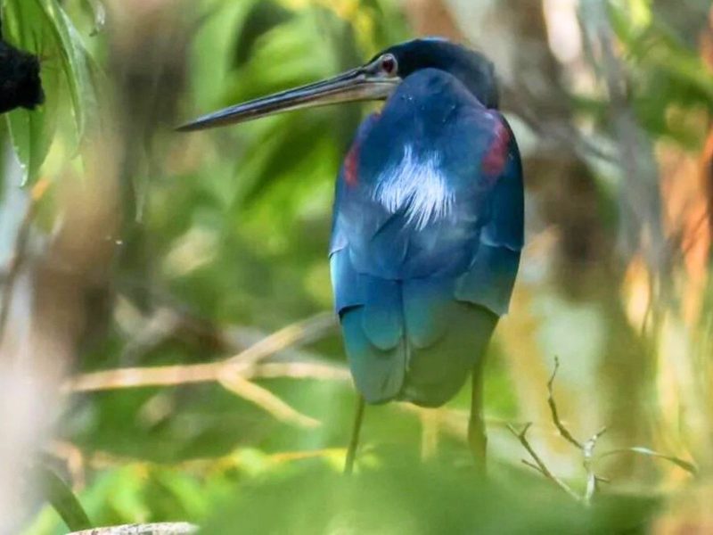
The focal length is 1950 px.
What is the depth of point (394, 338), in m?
1.215
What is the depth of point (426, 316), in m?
1.212
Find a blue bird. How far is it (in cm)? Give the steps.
Location: (418, 220)
Endpoints: (407, 42), (475, 456)
Size in pixels = √((475 − 407)² + (456 − 42)²) = 420 px
True size ≈ 27.0 cm
Distance = focal length × true size ÷ size in pixels = 1950 × 27.0 ÷ 420 = 125.4 cm
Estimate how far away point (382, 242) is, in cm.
125.1
